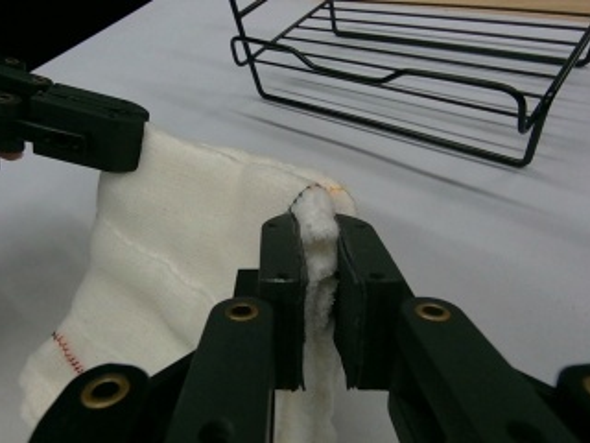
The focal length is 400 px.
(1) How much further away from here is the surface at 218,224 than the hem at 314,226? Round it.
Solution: approximately 4 centimeters
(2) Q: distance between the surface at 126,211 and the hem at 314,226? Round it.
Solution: approximately 10 centimeters
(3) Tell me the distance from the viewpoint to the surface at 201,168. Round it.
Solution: approximately 14 centimeters
